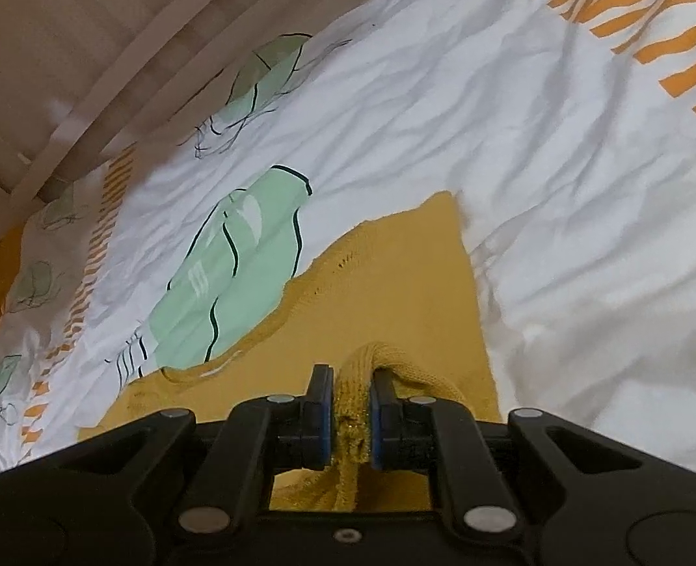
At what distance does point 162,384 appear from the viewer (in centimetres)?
39.7

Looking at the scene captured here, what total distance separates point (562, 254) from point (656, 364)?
72 millimetres

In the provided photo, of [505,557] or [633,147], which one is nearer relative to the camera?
[505,557]

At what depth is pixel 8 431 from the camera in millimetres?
617

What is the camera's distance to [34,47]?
95.4cm

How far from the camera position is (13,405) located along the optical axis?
2.117 ft

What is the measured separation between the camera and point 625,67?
0.232m

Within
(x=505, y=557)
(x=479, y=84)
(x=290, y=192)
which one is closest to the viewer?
(x=505, y=557)

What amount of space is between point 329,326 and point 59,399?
482 millimetres

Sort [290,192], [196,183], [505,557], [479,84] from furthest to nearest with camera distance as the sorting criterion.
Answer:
1. [196,183]
2. [290,192]
3. [479,84]
4. [505,557]

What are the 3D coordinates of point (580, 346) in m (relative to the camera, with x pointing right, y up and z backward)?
(0.091, -0.025, -0.174)

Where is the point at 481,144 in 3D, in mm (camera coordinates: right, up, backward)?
(84, 87, -290)

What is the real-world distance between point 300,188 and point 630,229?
0.947 feet

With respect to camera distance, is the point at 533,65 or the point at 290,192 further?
the point at 290,192

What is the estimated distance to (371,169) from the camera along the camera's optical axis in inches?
13.77

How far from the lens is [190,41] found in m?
1.006

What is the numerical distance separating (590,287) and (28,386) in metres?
0.809

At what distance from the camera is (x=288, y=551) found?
2.09 inches

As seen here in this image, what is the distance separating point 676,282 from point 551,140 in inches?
4.86

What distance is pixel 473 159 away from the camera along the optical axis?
28.7cm

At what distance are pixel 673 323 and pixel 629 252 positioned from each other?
0.133 ft

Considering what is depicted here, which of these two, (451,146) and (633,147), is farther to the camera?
(451,146)

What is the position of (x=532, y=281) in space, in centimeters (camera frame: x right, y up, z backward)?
(8.2, 0.0, -20.7)
